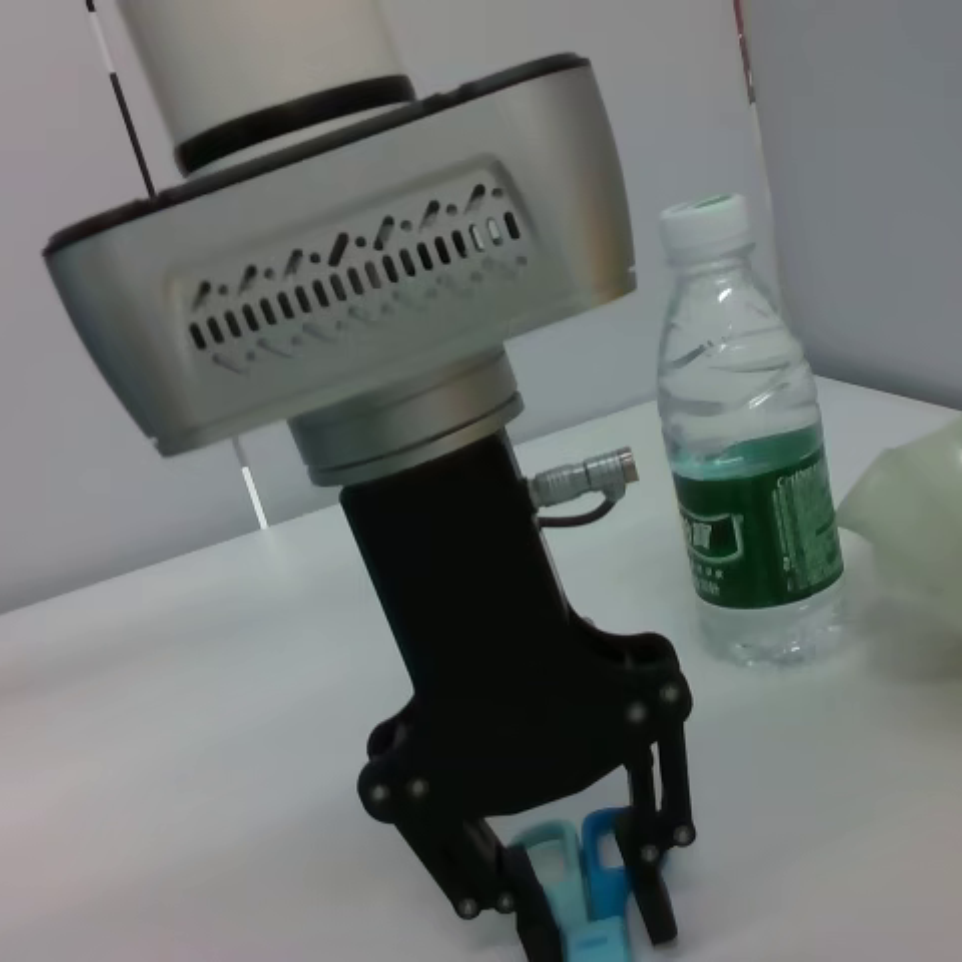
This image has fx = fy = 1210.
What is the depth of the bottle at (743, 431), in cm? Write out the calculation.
Real size ≈ 17.7 cm
Opposite edges: (700, 204), (787, 665)
Size in the image = sqrt((787 - 700)^2 + (665 - 204)^2) = 469 px
Depth = focal length * real size / size in the image = 1210 * 17.7 / 469 = 45.7 cm
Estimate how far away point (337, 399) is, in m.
0.246
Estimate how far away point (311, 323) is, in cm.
24.0
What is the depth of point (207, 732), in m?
0.530
